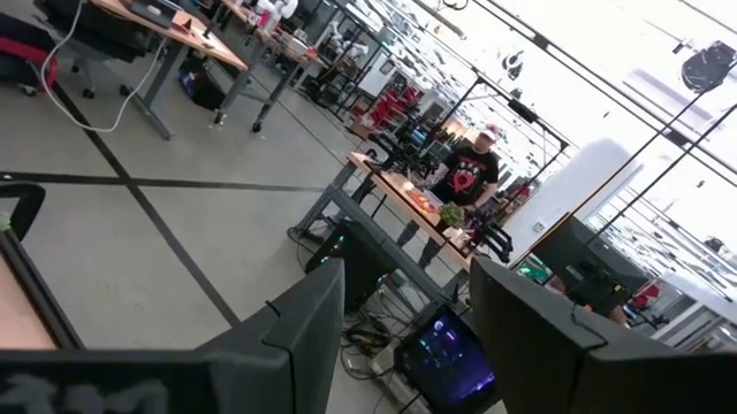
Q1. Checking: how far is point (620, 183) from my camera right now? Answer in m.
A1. 3.8 m

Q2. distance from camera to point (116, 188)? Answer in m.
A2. 2.1 m

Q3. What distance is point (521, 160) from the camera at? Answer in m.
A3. 4.1 m

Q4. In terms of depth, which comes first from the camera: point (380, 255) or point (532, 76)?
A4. Point (380, 255)

